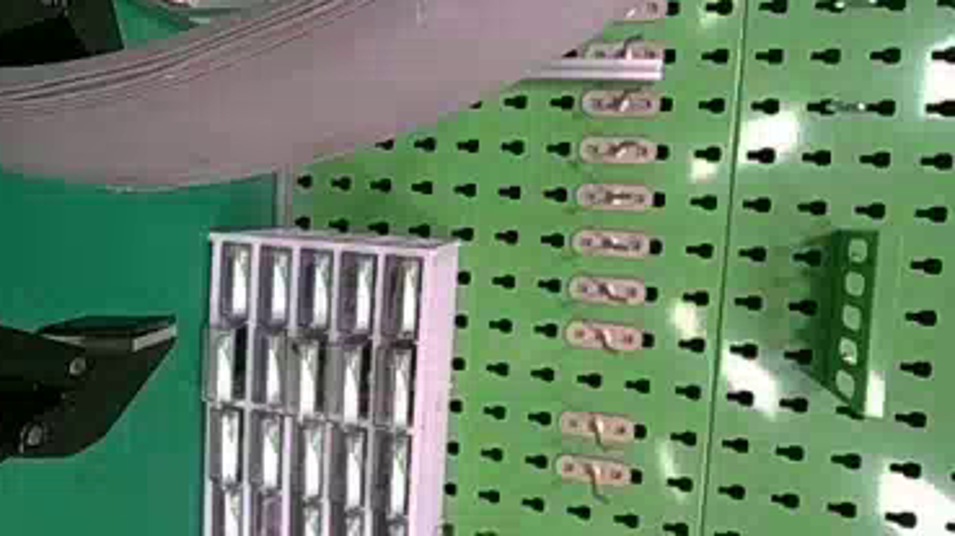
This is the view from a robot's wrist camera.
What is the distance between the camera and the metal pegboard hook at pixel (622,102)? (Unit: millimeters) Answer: Around 590 millimetres.
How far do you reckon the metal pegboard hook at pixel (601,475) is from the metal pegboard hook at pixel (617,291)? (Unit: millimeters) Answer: Somewhere around 201 millimetres.
